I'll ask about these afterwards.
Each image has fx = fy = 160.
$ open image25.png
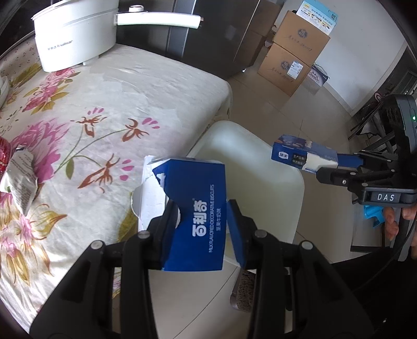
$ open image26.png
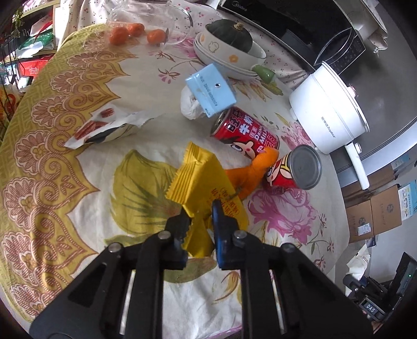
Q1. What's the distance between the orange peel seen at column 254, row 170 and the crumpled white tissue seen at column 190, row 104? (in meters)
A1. around 0.105 meters

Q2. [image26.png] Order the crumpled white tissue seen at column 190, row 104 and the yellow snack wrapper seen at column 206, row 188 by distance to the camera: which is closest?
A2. the yellow snack wrapper

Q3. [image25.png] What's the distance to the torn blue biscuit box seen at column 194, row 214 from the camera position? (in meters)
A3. around 0.112 meters

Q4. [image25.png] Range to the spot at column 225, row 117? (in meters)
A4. around 0.310 meters

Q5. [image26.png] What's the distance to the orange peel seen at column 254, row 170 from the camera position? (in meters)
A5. around 0.177 meters

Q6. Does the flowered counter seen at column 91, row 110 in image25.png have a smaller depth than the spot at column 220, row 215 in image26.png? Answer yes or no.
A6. no

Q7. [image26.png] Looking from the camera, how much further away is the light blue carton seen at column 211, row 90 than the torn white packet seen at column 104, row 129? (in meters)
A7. around 0.027 meters

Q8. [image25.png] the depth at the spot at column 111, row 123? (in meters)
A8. around 0.178 meters

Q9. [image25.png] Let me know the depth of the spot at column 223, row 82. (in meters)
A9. around 0.281 meters

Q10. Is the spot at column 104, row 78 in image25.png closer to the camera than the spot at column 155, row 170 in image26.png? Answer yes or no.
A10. no

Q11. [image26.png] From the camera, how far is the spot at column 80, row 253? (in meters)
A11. around 0.097 meters

